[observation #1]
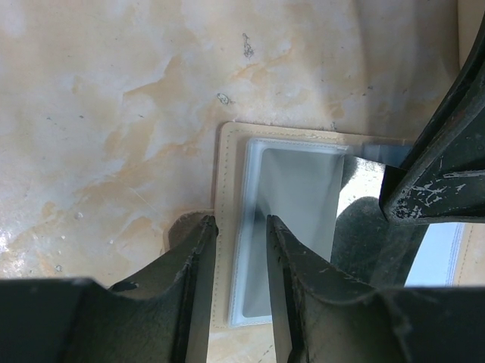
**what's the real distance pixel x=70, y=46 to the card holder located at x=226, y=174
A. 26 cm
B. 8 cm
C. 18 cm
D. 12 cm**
B

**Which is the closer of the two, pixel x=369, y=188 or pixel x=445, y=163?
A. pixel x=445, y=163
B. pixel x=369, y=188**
A

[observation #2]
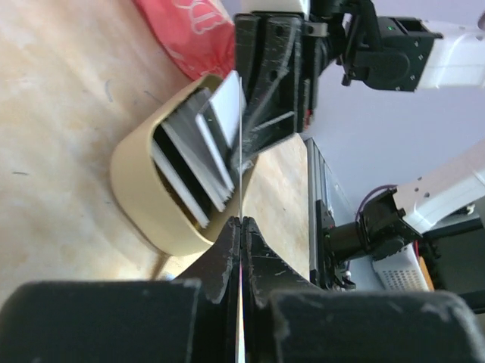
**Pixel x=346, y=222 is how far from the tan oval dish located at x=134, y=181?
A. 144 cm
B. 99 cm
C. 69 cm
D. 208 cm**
C

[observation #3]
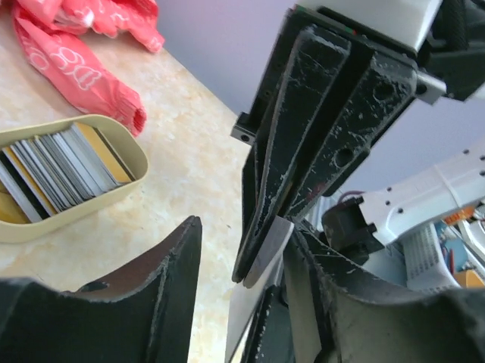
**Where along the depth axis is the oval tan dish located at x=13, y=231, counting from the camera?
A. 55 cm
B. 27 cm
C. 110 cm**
B

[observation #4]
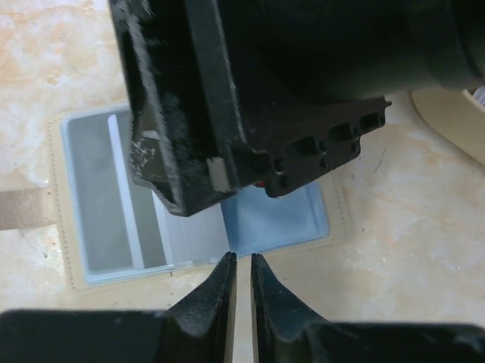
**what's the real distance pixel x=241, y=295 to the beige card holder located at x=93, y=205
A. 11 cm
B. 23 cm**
A

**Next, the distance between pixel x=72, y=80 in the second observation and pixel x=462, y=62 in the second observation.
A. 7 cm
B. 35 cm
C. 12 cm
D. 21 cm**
B

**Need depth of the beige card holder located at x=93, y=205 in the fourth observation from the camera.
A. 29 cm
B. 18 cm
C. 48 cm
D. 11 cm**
B

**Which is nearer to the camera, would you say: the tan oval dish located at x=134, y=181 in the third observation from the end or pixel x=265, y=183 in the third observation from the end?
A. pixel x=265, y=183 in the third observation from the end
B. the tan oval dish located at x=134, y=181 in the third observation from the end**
B

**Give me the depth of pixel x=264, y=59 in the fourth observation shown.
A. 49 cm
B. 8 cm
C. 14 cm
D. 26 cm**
B

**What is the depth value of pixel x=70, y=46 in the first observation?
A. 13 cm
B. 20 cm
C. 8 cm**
A

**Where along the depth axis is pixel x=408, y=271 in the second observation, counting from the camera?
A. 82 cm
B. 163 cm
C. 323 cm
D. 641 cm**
A

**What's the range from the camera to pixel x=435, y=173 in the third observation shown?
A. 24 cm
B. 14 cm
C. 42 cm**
C

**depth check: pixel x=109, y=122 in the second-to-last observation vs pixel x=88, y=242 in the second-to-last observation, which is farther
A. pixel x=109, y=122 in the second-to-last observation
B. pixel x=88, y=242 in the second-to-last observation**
A

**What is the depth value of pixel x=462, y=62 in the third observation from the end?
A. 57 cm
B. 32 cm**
B

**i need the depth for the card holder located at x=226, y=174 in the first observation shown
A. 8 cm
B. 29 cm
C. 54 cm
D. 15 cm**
D

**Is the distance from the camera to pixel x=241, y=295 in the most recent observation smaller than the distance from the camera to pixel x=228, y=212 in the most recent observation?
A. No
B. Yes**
B

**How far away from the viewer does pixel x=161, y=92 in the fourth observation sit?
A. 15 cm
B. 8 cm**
B

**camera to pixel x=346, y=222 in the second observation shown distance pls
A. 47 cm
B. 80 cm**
B

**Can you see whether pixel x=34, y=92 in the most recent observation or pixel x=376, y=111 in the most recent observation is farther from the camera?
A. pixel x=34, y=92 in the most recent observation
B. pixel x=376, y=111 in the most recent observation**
A

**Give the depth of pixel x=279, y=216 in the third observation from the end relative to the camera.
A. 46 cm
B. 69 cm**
A

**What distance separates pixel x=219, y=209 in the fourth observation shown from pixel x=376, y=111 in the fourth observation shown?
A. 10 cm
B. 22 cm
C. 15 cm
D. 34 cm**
A

